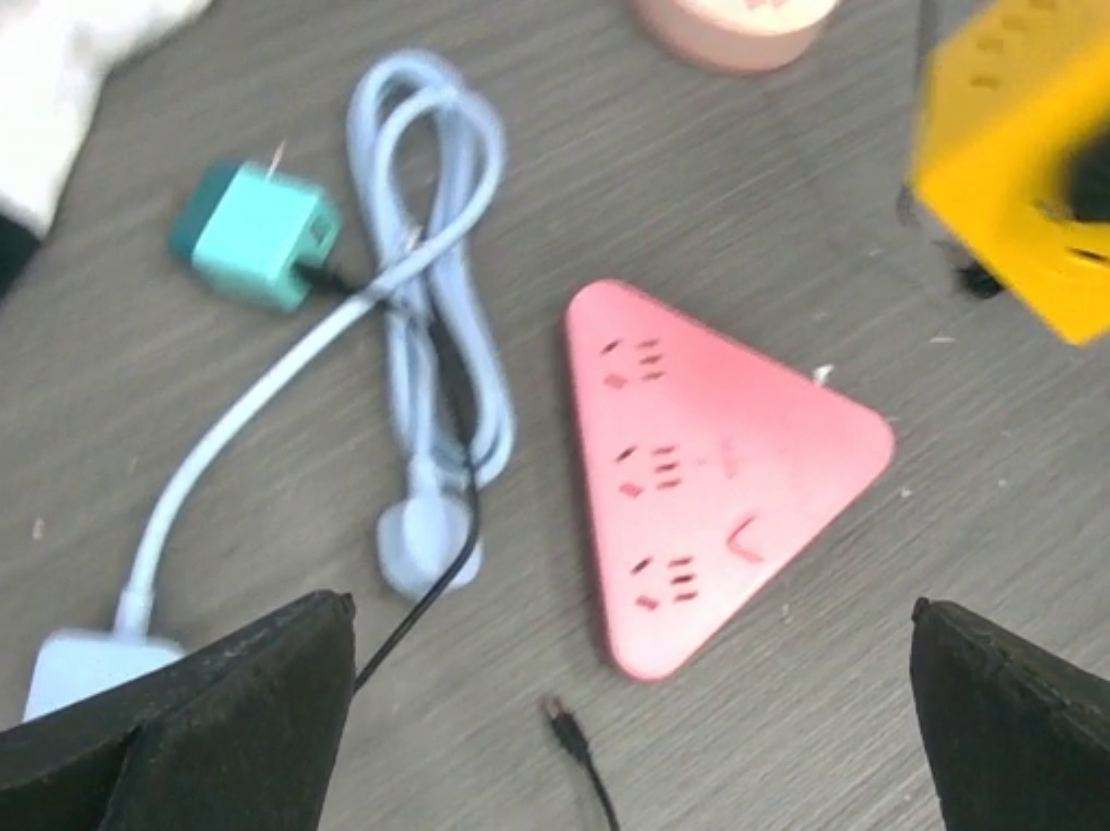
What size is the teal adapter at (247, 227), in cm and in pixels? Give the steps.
Real span ≈ 5.0 cm
Edges: (190, 199), (322, 265)
Span in pixels = √((322 - 190)² + (265 - 199)²) = 148 px
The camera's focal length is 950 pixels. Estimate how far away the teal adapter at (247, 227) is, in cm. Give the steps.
Distance from the camera = focal length × real span / span in pixels = 950 × 5.0 / 148 = 32.1 cm
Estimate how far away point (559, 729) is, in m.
0.346
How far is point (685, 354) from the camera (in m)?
0.358
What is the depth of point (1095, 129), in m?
0.172
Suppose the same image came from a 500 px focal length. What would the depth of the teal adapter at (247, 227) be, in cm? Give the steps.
Distance from the camera = focal length × real span / span in pixels = 500 × 5.0 / 148 = 16.9 cm
